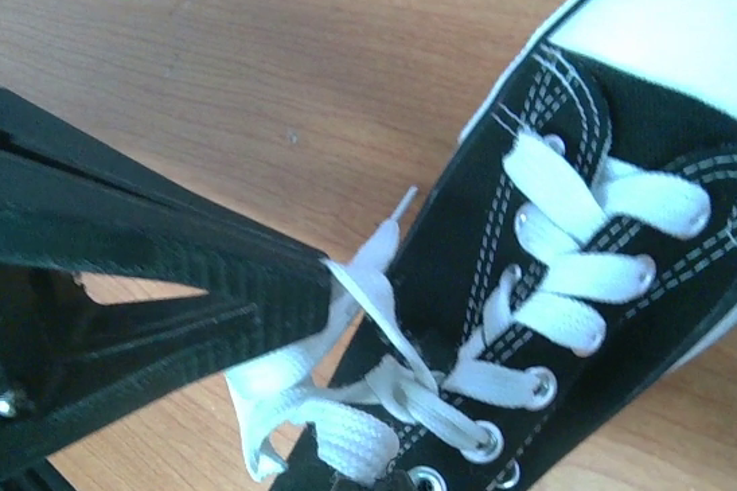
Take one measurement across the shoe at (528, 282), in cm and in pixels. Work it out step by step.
Physical size: about 7.8 cm
Opposite edges: (430, 192), (643, 388)
Size in the image = sqrt((643 - 430)^2 + (388 - 192)^2) = 289 px
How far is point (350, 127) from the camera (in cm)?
20.5
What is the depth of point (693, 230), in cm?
11.4
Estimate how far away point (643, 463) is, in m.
0.149
